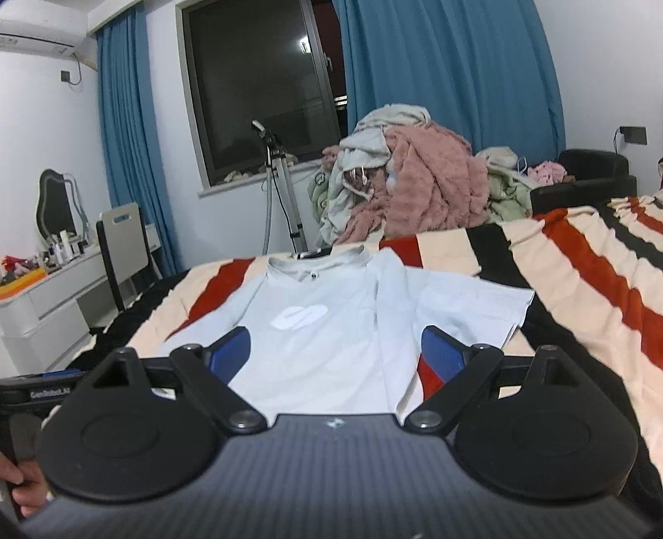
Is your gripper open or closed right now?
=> My gripper is open, with a wide gap between its two fingers.
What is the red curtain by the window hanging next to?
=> The curtain is blue, not red; it hangs beside the window.
Which is the more distant of the T-shirt at (332, 332) and the point at (428, 202)? Reply in plain English.
=> The point at (428, 202) is more distant.
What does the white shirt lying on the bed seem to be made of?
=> It seems to be made of soft fabric.
